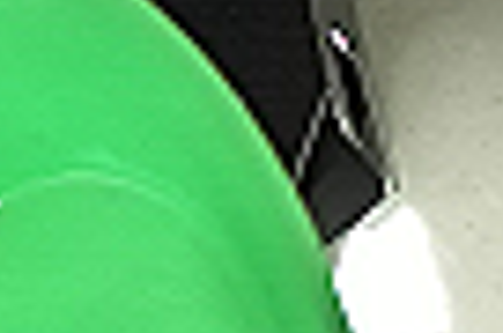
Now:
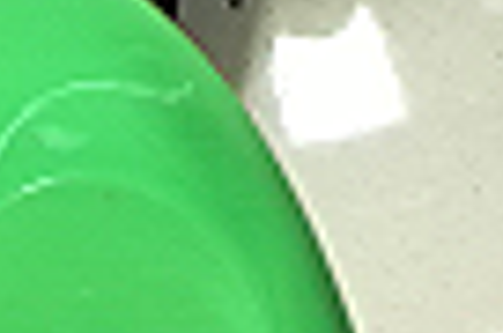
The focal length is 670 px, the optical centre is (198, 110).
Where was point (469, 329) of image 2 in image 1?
out of view
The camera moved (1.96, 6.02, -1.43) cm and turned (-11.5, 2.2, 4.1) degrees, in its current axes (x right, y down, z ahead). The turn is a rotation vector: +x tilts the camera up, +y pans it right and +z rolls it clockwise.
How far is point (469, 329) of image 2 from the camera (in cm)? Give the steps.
Match in image 1: out of view, so can't triangulate
Depth by eye ≈ 79.3 cm
